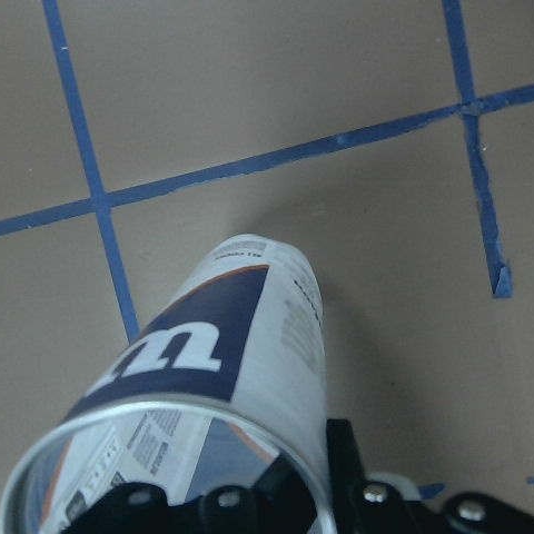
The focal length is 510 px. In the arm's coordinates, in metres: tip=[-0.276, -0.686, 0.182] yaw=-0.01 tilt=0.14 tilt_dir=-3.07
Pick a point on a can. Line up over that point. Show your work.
Can: at (215, 392)
Where the gripper would land: (333, 323)
Error right in the picture ≈ -0.023 m
Error up in the picture ≈ 0.030 m, after correcting for the viewing angle (in raw pixels, the point is below the landing spot)
Picture right, in the arm's axes = (cos(yaw), sin(yaw)) = (cos(-0.01), sin(-0.01)) = (1.000, -0.010)
Picture up, in the arm's axes = (-sin(yaw), cos(yaw)) = (0.010, 1.000)
Move = error right · picture right + error up · picture up = -0.023 · (1.000, -0.010) + 0.030 · (0.010, 1.000) = (-0.023, 0.030) m
Target = tip + move = (-0.276, -0.686) + (-0.023, 0.030) = (-0.299, -0.656) m
Distance to move = √((-0.023)² + 0.030²) = 0.038 m
Lined up before the move (within 0.02 m)? 0.038 ≥ 0.02, so no
